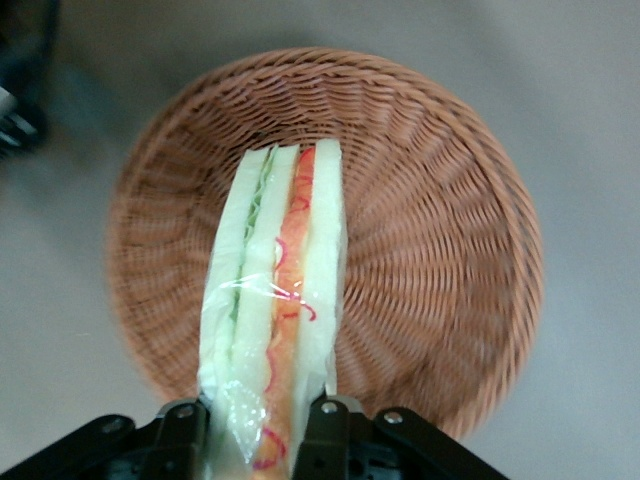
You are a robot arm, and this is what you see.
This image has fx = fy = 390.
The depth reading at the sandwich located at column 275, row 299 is 0.13 m.
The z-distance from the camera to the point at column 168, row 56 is 0.30 m.
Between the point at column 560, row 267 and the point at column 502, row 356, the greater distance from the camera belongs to the point at column 560, row 267.
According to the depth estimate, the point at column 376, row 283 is 0.29 m from the camera.
